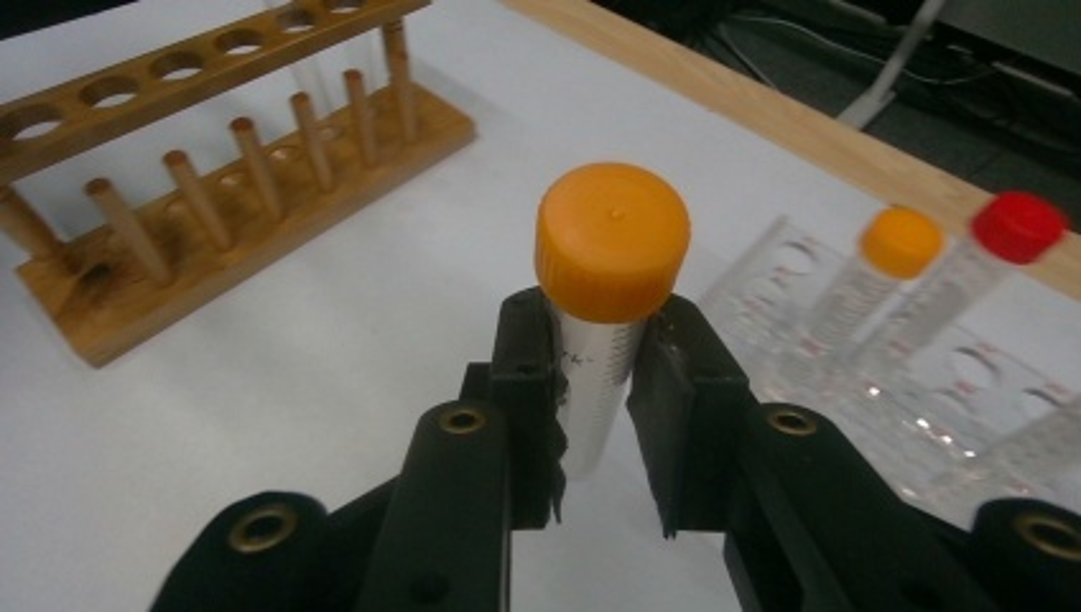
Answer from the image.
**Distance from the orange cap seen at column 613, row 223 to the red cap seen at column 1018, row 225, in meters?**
0.165 meters

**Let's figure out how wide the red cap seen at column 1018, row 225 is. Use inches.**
0.8 inches

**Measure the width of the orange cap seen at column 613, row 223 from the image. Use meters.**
0.016 meters

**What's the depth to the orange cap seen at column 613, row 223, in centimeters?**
6.0 centimeters

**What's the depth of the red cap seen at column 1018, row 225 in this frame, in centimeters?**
15.9 centimeters

